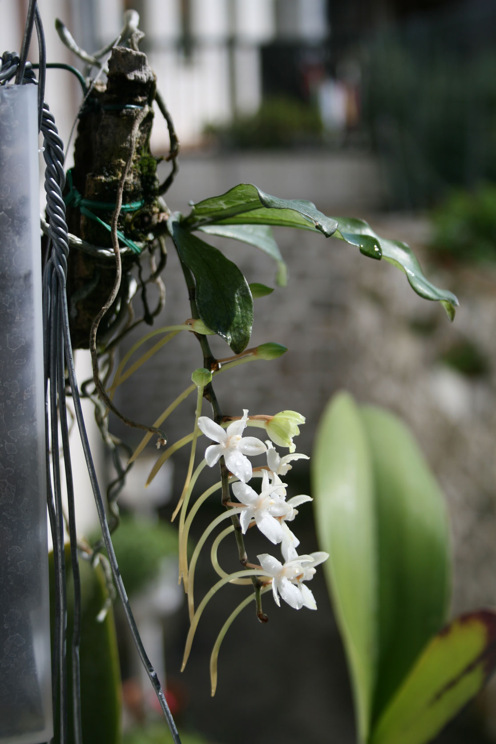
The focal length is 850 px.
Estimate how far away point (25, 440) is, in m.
0.277
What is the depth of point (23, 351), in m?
0.276
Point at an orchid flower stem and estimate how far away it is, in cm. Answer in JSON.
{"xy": [215, 408], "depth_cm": 28.8}
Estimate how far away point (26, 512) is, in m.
0.278
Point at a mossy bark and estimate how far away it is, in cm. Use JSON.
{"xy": [105, 183], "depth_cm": 30.0}
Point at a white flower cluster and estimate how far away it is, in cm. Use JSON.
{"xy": [266, 503], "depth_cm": 27.3}
